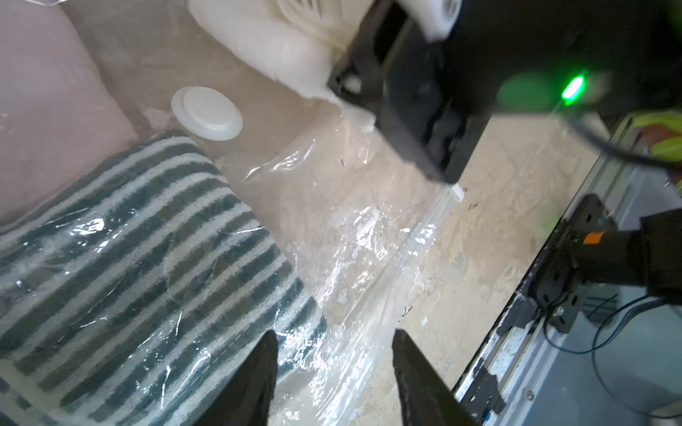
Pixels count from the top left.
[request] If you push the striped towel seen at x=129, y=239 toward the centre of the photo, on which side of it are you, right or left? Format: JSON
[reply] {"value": "left"}
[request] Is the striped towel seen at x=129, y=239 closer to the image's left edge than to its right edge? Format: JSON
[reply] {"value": "yes"}
